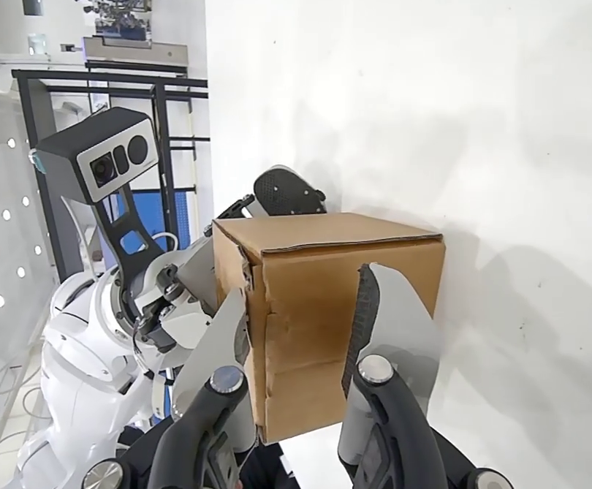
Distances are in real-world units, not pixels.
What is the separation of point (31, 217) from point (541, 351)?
683.2cm

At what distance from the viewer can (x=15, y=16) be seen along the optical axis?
475.9 cm

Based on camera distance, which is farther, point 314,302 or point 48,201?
point 48,201

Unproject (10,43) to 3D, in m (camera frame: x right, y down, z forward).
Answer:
(-3.691, -2.592, 4.803)

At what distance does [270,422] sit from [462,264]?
0.102 meters

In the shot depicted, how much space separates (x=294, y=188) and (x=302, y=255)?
0.371 feet

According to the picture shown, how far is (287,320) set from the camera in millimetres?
127

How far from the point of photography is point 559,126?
10.1 centimetres

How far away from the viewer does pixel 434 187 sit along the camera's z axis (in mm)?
151

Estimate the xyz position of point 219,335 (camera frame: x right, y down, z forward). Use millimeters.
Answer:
(-24, 28, 105)

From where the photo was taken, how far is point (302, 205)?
23.3 cm

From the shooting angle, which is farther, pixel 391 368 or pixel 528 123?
pixel 528 123

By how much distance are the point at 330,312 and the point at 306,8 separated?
0.697ft

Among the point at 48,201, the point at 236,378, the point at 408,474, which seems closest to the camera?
the point at 408,474

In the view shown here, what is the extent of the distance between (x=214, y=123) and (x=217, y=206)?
12.2 cm

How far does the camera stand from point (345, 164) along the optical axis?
0.718 feet

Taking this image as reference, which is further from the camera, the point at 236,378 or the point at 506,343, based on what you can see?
the point at 506,343

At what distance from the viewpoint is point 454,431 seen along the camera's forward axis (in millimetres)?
144

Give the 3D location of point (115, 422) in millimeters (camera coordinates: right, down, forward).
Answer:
(-195, 191, 360)

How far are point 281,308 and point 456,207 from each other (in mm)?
80

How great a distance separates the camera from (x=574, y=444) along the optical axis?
0.096 m

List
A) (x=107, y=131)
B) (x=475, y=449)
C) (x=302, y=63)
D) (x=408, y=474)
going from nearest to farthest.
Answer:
(x=408, y=474) < (x=475, y=449) < (x=107, y=131) < (x=302, y=63)

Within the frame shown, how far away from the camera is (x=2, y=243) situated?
4.982 meters
